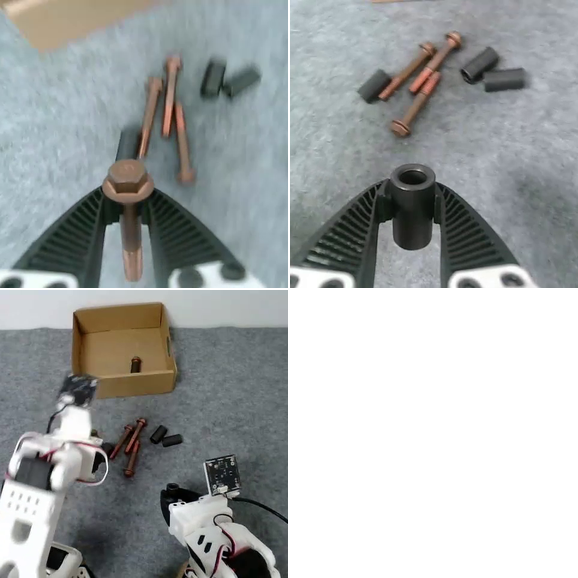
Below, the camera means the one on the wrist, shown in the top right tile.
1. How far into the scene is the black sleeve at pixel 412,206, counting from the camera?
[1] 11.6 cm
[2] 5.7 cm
1
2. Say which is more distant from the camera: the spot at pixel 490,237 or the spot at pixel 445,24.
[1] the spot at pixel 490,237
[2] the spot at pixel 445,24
2
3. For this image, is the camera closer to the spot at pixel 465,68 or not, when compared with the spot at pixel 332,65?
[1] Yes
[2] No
1
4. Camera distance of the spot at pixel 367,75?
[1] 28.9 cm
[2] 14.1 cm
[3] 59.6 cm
1
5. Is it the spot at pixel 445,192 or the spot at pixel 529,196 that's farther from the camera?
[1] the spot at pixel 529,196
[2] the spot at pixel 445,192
1
